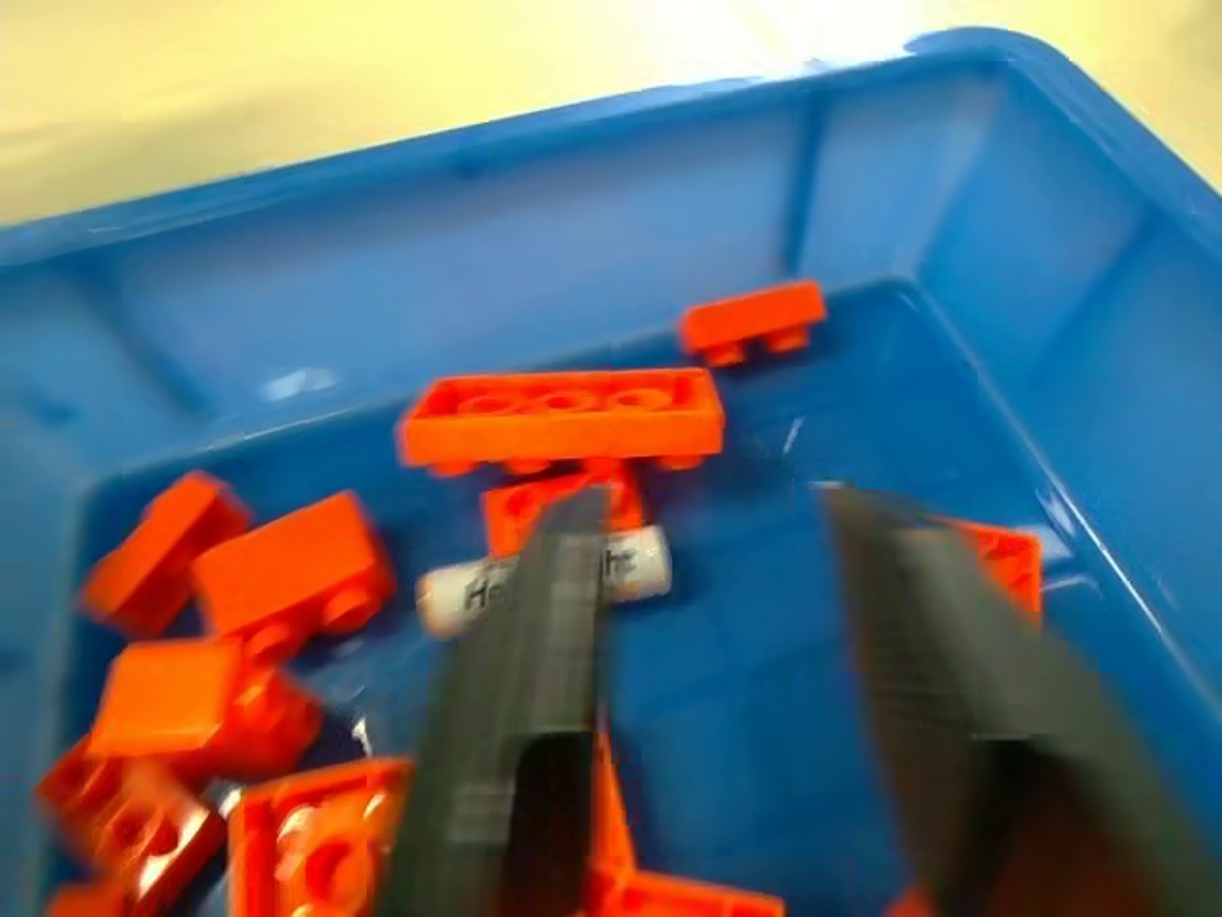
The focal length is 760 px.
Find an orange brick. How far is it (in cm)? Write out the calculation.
Position in the image: (308, 574)
Edge pixels: (267, 526), (314, 630)
Apparent span = √((314 − 267)² + (630 − 526)²) = 114 px
True span ≈ 2.3 cm
Distance = focal length × true span ÷ apparent span = 760 × 2.3 ÷ 114 = 15.3 cm
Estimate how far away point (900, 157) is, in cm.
17.2
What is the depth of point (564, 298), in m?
0.174
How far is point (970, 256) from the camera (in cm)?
18.1
